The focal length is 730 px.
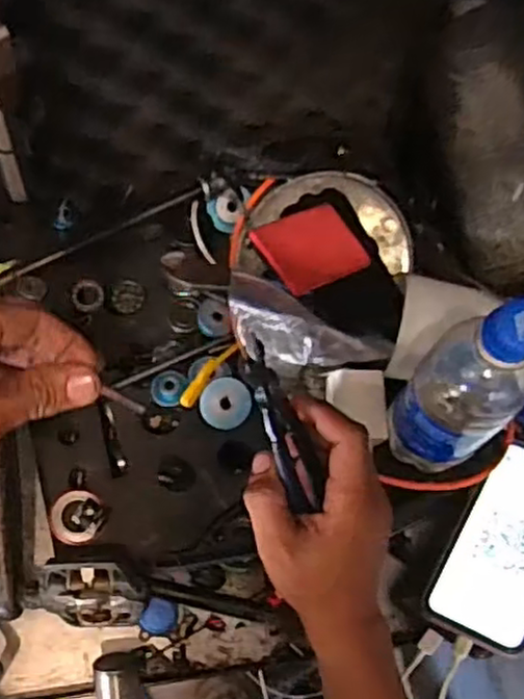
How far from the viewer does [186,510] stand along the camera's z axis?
50.8cm

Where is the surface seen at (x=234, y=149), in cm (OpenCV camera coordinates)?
(-2.4, -14.3, 57.1)

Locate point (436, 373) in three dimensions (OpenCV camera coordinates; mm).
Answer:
(99, 17, 446)

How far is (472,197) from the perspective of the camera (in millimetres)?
516

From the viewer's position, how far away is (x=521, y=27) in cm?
59.9

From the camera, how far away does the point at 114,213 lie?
0.58 m

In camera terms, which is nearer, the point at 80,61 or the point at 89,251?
the point at 80,61

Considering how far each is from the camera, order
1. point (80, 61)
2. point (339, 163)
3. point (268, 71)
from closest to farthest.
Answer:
point (80, 61)
point (268, 71)
point (339, 163)

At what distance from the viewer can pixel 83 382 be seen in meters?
0.34

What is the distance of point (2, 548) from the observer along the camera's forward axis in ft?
1.52

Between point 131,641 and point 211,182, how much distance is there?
349 millimetres

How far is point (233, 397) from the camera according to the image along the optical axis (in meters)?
0.53

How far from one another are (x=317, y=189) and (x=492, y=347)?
0.22m

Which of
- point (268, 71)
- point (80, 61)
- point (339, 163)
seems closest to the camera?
point (80, 61)

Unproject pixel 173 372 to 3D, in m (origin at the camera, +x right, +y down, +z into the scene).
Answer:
(-0.067, 0.018, 0.541)

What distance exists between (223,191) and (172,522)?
0.818ft

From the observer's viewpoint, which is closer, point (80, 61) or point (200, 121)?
point (80, 61)

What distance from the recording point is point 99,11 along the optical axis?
457 millimetres

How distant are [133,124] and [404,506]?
343mm

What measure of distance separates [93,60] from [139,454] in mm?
256

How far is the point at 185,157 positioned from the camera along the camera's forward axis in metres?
0.57

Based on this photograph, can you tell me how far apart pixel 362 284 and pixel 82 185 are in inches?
8.71

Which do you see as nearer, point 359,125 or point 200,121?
point 200,121
